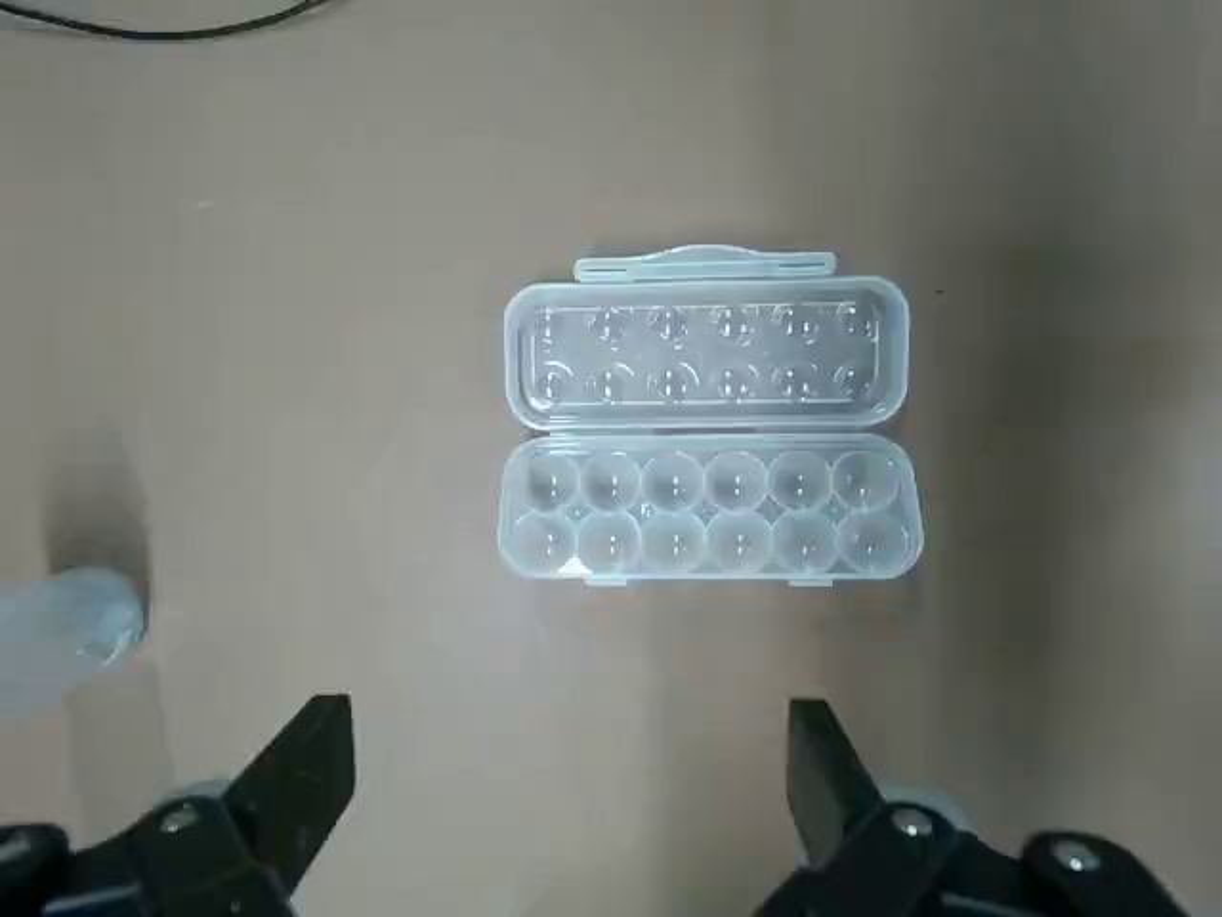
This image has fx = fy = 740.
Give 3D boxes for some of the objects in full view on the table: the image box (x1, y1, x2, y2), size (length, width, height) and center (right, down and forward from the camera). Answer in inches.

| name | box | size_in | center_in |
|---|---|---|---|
| clear plastic egg carton | [498, 434, 924, 585] | [12.4, 4.2, 1.3] | [2.9, 1.5, 22.5] |
| clear plastic egg carton | [506, 246, 909, 430] | [11.9, 5.1, 0.8] | [2.8, -3.5, 22.2] |

